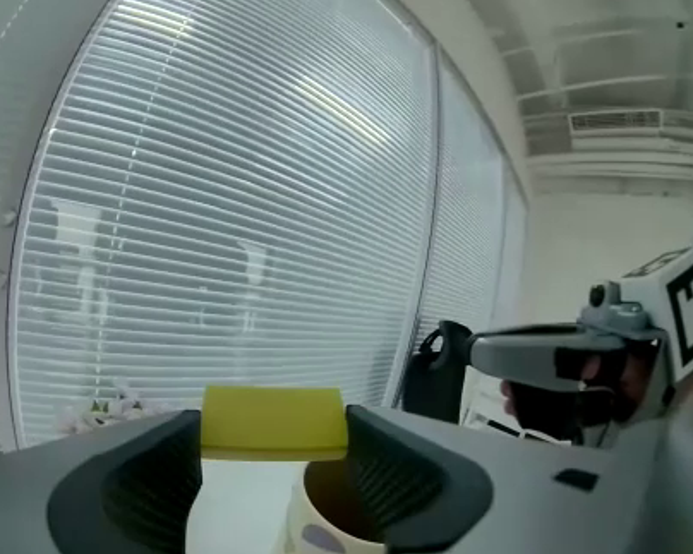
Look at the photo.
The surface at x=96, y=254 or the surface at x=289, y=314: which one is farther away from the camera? surface at x=289, y=314
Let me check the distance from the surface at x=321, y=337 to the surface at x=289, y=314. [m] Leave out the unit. 0.127
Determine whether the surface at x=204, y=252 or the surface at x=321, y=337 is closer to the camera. surface at x=204, y=252
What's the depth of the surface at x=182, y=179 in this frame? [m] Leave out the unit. 0.375
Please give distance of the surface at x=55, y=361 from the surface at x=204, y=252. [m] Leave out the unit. 0.325
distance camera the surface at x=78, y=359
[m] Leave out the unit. 0.258
